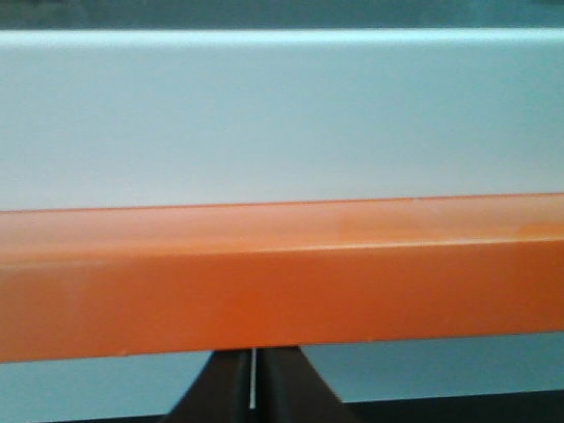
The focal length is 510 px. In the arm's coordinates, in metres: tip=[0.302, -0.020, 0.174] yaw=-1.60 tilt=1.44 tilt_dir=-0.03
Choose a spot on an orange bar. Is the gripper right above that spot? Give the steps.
Orange bar: at (266, 281)
Where the gripper would land: (254, 354)
Gap right in the picture ≈ 0.001 m
Gap up in the picture ≈ -0.011 m (measured parallel to the ground, though from here the point appears above the landing spot)
Picture right, in the arm's axes = (cos(yaw), sin(yaw)) = (cos(-1.60), sin(-1.60)) = (-0.029, -1.000)
Picture up, in the arm's axes = (-sin(yaw), cos(yaw)) = (1.000, -0.029)
Move = gap right × picture right + gap up × picture up = 0.001 × (-0.029, -1.000) + (-0.011) × (1.000, -0.029) = (-0.011, -0.001) m
Goal = tip + move = (0.302, -0.020) + (-0.011, -0.001) = (0.291, -0.021) m
Distance to move = √((-0.011)² + (-0.001)²) = 0.011 m
Lined up (within 0.02 m)? 0.011 < 0.02, so yes
